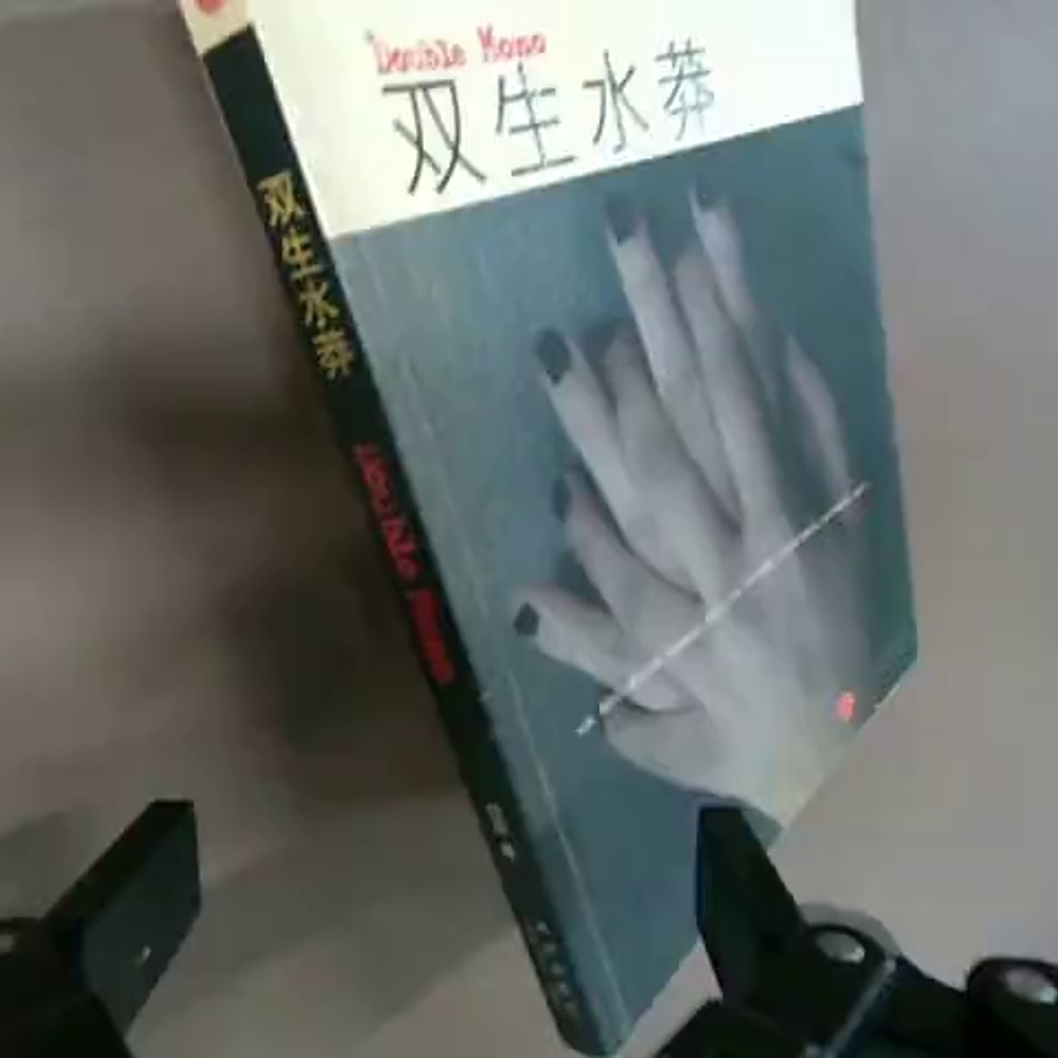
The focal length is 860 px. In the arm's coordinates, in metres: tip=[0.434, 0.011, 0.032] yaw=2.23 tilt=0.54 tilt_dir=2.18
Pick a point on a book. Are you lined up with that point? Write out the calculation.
Book: pixel (565, 225)
Spot straight below the gripper: (380, 754)
Error right in the image ≈ 0.024 m
Error up in the image ≈ 0.106 m
Image right, in the arm's axes = (cos(yaw), sin(yaw)) = (cos(2.23), sin(2.23)) = (-0.612, 0.790)
Image up, in the arm's axes = (-sin(yaw), cos(yaw)) = (-0.790, -0.612)
Move = error right × image right + error up × image up = 0.024 × (-0.612, 0.790) + 0.106 × (-0.790, -0.612) = (-0.098, -0.046) m
Target = tip + move = (0.434, 0.011) + (-0.098, -0.046) = (0.336, -0.035) m
Length of the move = √((-0.098)² + (-0.046)²) = 0.108 m
Lined up (within 0.02 m)? 0.108 ≥ 0.02, so no
